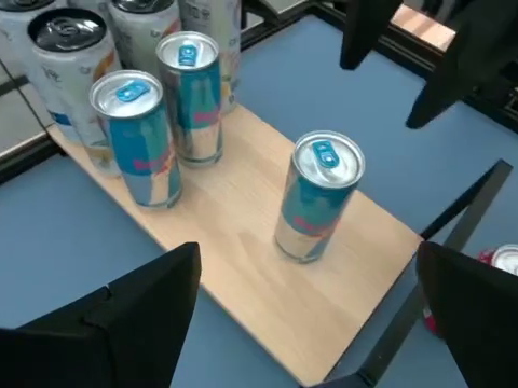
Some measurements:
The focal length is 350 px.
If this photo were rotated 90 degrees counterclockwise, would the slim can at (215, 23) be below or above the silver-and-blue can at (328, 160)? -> Below.
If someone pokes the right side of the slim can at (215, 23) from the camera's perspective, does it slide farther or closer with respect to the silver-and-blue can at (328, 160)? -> Farther.
